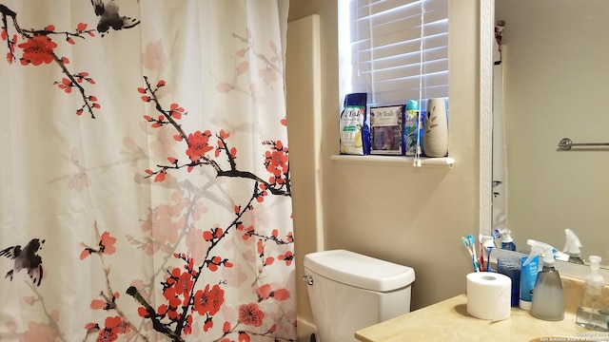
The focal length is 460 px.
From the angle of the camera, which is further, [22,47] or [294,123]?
[294,123]

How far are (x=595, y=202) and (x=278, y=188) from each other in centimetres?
107

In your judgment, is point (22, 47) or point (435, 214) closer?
point (22, 47)

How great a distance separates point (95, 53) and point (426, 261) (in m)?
1.28

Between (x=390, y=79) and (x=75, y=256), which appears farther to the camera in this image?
(x=390, y=79)

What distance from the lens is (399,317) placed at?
4.13 feet

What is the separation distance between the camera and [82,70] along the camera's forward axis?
1.38m

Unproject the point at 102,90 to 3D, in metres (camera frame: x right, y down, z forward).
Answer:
(-0.63, -0.25, 1.43)

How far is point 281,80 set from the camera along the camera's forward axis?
72.1 inches

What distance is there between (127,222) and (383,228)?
91cm

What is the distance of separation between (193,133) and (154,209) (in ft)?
0.96

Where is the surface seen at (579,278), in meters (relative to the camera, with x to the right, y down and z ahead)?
(0.74, 0.29, 1.23)

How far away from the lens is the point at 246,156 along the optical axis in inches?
68.1

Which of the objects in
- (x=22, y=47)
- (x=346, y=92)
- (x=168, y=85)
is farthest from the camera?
(x=346, y=92)

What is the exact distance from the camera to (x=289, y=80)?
2.03 metres

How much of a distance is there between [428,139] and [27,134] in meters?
1.22

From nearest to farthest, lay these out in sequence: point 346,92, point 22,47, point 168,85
point 22,47
point 168,85
point 346,92

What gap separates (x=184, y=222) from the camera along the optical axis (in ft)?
5.18

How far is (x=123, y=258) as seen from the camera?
1473 millimetres

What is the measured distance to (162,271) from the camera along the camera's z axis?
1.54 meters

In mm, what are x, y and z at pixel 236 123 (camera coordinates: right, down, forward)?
(-256, -177, 1715)

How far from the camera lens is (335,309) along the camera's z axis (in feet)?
5.21

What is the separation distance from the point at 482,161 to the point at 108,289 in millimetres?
1239
